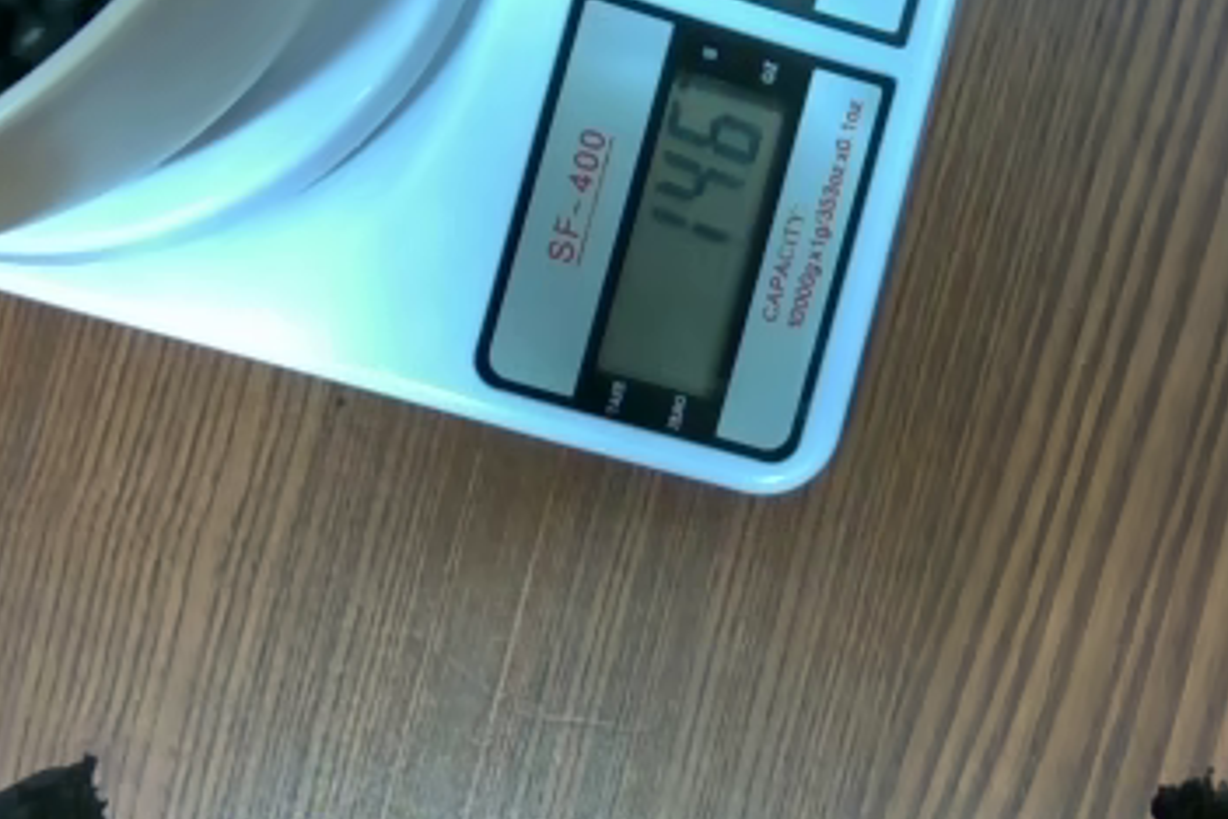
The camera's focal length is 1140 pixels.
How broad is the display? Report lengths in inches.
about 0.8 inches
What's the end-to-end length of the display? Report lengths in inches.
about 2.0 inches
i need the depth for the display
Report lengths in inches.
about 7.4 inches
